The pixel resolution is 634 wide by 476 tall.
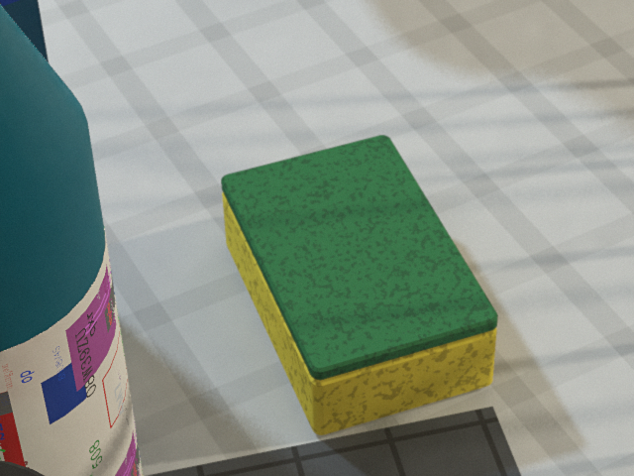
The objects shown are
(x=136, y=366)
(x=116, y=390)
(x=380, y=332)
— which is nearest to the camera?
(x=116, y=390)

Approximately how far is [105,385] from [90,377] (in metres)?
0.01

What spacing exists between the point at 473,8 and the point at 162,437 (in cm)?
27.8

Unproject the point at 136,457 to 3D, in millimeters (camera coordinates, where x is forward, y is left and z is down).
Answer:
(479, 53, 65)

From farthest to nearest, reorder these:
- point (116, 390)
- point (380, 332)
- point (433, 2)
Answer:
point (433, 2) → point (380, 332) → point (116, 390)

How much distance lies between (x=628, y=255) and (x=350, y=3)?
7.75 inches

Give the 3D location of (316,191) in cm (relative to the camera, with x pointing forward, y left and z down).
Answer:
(60.5, 0.0, -1.7)

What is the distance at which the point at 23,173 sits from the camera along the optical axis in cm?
37.5

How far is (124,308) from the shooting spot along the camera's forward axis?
2.015 feet

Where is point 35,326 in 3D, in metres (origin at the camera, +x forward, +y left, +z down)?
(0.399, 0.069, 0.022)

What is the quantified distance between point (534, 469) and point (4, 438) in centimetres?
20.9

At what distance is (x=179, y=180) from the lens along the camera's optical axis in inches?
26.17

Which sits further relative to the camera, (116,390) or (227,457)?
(227,457)

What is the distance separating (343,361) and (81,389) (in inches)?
5.44

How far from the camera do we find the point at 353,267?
22.69 inches

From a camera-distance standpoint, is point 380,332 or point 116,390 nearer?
point 116,390

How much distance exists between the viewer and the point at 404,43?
72.7cm

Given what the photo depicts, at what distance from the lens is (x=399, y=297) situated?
0.56 meters

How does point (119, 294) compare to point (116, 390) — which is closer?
point (116, 390)

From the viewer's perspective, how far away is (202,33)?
0.74 meters

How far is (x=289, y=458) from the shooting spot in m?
0.56

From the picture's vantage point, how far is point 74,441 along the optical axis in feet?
1.43

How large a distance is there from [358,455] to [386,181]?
0.11 m
